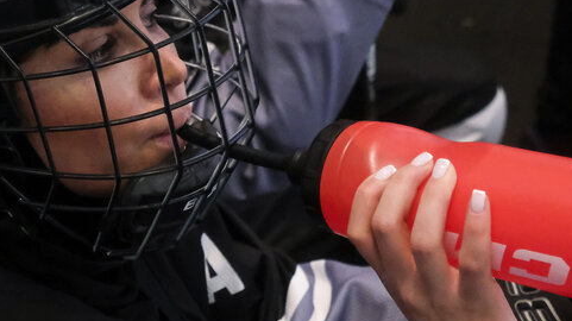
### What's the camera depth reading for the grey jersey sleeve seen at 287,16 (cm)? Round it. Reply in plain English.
The grey jersey sleeve seen at 287,16 lies at roughly 148 cm from the camera.

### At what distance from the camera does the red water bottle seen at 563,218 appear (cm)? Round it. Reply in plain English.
From the look of it, the red water bottle seen at 563,218 is 105 cm from the camera.

